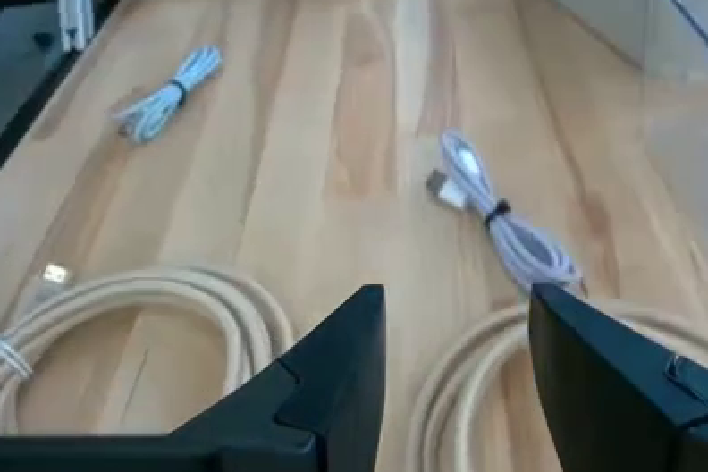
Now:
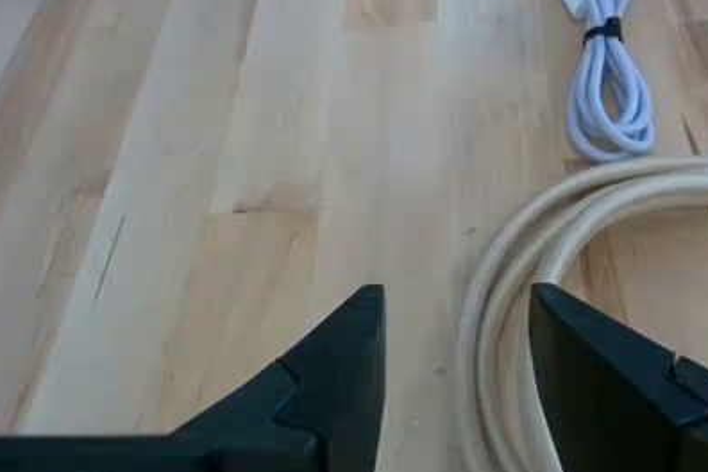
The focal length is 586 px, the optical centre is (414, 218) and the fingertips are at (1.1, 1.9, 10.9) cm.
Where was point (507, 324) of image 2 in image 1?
[445, 429]
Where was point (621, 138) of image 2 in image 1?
[553, 273]
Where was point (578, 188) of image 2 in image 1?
[501, 322]
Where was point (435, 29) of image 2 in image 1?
[395, 198]
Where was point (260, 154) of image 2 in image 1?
[259, 297]
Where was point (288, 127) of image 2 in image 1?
[281, 277]
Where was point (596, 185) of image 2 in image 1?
[514, 319]
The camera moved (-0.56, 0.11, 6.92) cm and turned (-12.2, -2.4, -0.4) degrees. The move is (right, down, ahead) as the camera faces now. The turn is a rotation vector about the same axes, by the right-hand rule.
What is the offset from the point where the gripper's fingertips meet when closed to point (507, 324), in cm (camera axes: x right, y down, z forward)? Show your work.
Same point in image 1: (445, 429)
Lens distortion: small
With the camera's turn undone = (445, 429) rotated by (12.2, 2.4, 0.4) degrees = (467, 297)
Shift in x = 467 - 507 = -40 px
Pixels from centre = 467 - 414 = 53 px
Depth = (focal length × move right - pixels from centre × move ahead) / shift = (586 × (-0.56) - 53 × 6.92) / (-40) = (-328.16 - 366.76) / (-40) = -694.92 / (-40) = 17.4 cm
Right of the camera = (x - centre x) × depth / focal length = (507 - 414) × 17.4 / 586 = 2.8 cm
Down from the camera = (y - centre y) × depth / focal length = (324 - 218) × 17.4 / 586 = 3.1 cm
From the fingertips = (right, down, depth) - fingertips = (2.8, 3.1, 17.4) - (1.1, 1.9, 10.9) = (1.7, 1.2, 6.5) cm
Between the fingers? no
